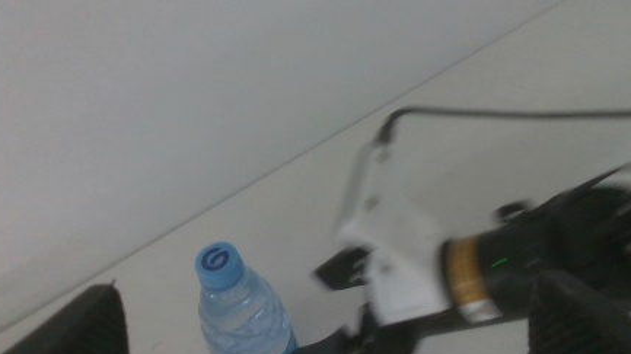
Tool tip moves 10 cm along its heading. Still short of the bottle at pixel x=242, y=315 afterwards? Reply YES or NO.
YES

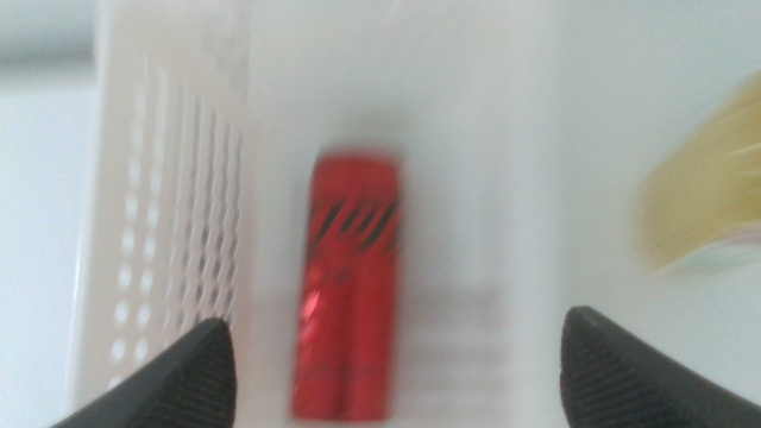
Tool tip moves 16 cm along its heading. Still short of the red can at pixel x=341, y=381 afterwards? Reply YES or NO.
NO

